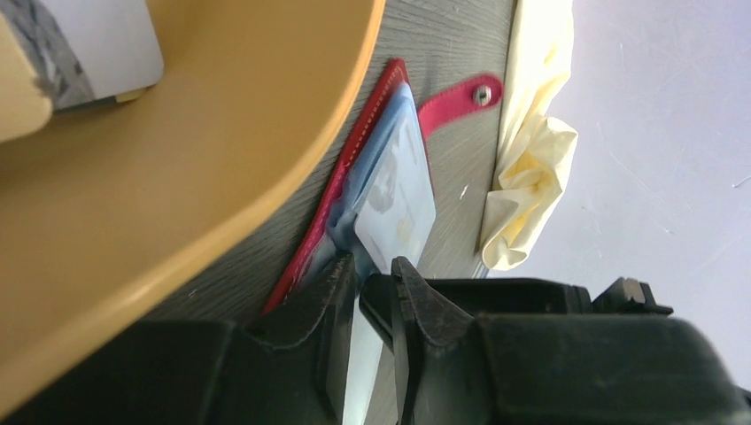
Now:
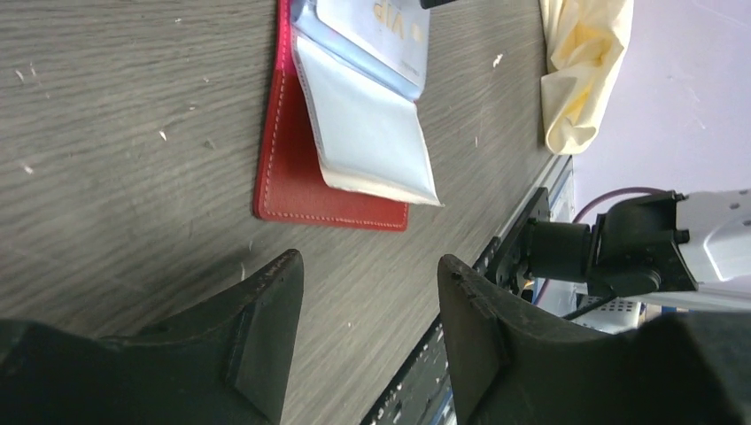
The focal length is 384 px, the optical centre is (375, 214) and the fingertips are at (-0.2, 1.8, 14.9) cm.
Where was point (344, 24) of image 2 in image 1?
[373, 243]
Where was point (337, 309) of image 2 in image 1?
out of view
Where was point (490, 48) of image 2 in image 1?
[462, 181]
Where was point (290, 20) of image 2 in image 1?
[326, 222]
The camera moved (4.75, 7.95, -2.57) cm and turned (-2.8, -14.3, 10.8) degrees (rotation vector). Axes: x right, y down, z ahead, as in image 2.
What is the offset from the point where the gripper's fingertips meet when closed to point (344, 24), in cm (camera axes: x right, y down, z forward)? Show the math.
In image 1: (373, 243)
Lens distortion: small
With the camera's turn undone = (373, 243) rotated by (2.8, 14.3, -10.8) degrees = (474, 215)
Parallax in y = 215 - 24 = 191 px
Pixels from centre = 215 - 214 = 1 px
Depth = (focal length * move down - pixels from centre * move ahead) / parallax = (384 * 7.95 - 1 * (-2.57)) / 191 = (3052.8 - (-2.57)) / 191 = 3055.37 / 191 = 16.0 cm
Right of the camera = (x - centre x) * depth / focal length = (344 - 375) * 16.0 / 384 = -1.3 cm
Down from the camera = (y - centre y) * depth / focal length = (24 - 214) * 16.0 / 384 = -7.9 cm
Offset = (right, down, depth) - fingertips = (-1.3, -7.9, 16.0) - (-0.2, 1.8, 14.9) = (-1.1, -9.7, 1.1) cm
Between the fingers? no
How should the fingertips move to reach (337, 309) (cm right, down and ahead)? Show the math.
In image 1: out of view, so can't triangulate
Estimated depth ≈ 18.9 cm
Right of the camera = (x - centre x) * depth / focal length = (337 - 375) * 18.9 / 384 = -1.9 cm
Down from the camera = (y - centre y) * depth / focal length = (309 - 214) * 18.9 / 384 = 4.7 cm
Offset = (right, down, depth) - fingertips = (-1.9, 4.7, 18.9) - (-0.2, 1.8, 14.9) = (-1.7, 2.9, 4.0) cm
Between the fingers? no
